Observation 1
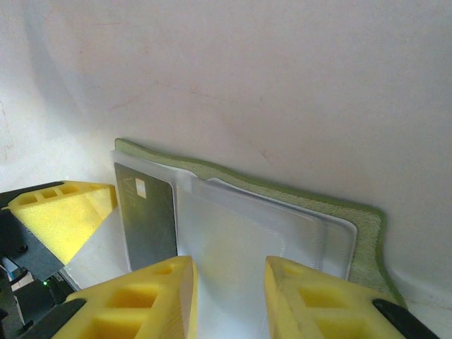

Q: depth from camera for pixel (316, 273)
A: Looks like 77 mm.
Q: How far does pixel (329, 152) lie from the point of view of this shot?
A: The depth is 96 mm.
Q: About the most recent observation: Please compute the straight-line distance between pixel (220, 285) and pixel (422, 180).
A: Around 107 mm, point to point.
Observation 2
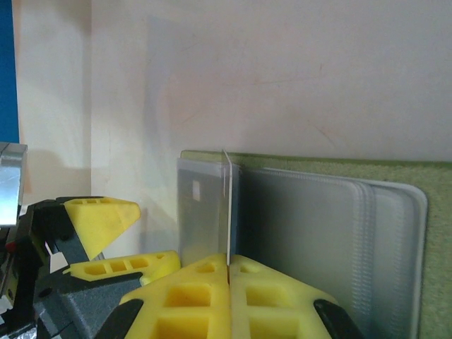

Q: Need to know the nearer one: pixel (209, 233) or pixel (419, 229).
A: Pixel (419, 229) is closer.
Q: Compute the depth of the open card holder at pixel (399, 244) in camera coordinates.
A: About 72 mm from the camera.
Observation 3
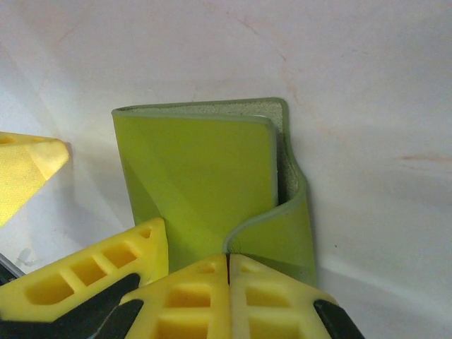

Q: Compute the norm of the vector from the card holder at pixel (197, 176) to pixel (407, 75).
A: I get 70 mm.
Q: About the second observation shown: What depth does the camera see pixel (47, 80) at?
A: 556 mm.
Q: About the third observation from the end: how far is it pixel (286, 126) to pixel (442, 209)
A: Straight line: 54 mm.
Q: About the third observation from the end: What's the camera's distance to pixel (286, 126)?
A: Pixel (286, 126) sits about 103 mm away.
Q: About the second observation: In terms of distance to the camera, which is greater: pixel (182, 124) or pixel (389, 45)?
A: That would be pixel (182, 124).
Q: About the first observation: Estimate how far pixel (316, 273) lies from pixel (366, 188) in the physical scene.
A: Roughly 34 mm in a straight line.
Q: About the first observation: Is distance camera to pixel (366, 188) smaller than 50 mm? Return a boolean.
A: False
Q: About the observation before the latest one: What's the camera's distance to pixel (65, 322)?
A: 131 mm, roughly.
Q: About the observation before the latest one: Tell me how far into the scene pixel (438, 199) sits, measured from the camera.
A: Its depth is about 66 mm.
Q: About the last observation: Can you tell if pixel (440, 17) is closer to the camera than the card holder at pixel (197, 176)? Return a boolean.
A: True
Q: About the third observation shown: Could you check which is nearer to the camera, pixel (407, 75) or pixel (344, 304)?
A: Pixel (407, 75) is closer to the camera.
